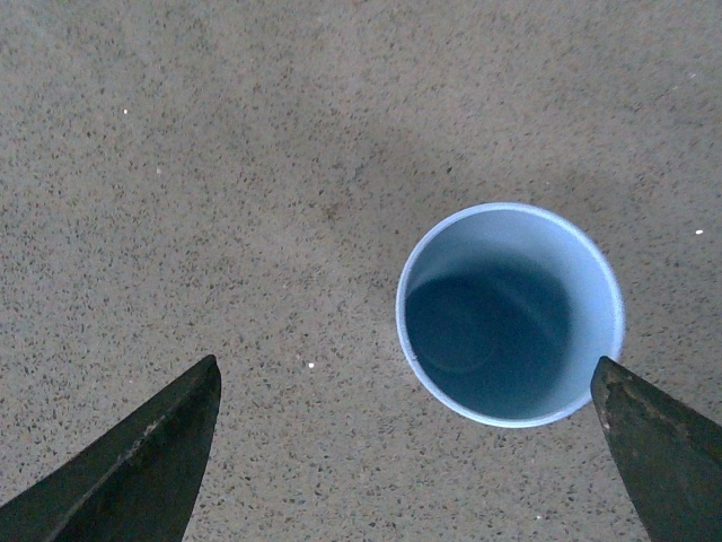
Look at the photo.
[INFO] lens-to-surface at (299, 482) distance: 24.2 cm
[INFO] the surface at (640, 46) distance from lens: 30.0 cm
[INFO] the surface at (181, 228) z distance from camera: 27.4 cm
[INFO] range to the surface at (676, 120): 28.7 cm
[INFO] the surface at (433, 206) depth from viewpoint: 27.5 cm
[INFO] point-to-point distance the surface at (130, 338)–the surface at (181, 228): 7.1 cm
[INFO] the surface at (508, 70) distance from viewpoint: 29.7 cm
